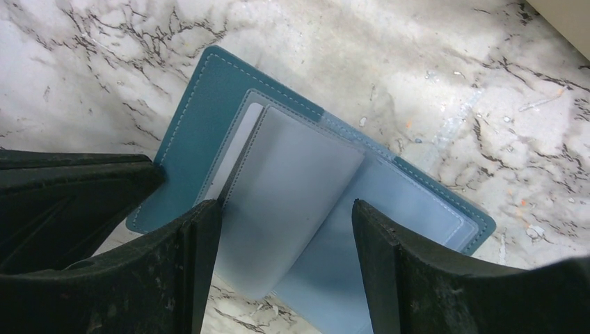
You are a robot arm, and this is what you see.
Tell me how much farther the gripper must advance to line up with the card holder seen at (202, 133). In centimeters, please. 1.9
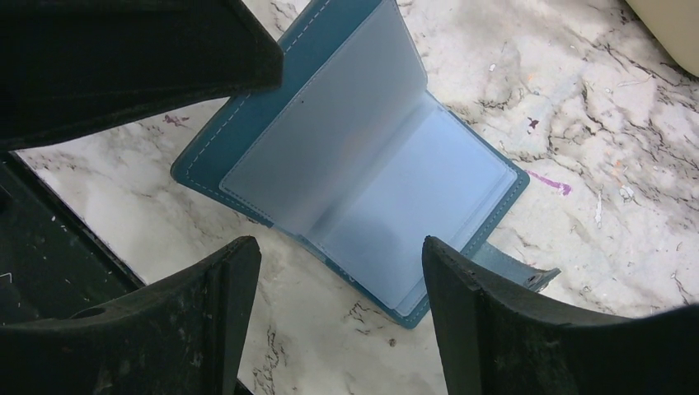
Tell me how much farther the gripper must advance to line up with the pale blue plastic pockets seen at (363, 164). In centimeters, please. 4.7
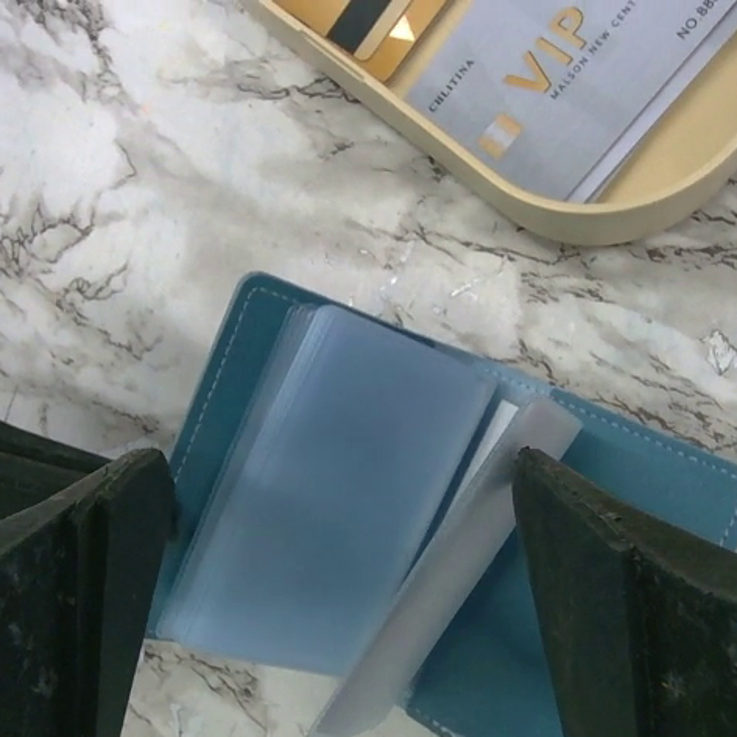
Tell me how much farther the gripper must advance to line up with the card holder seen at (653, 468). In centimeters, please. 1.0
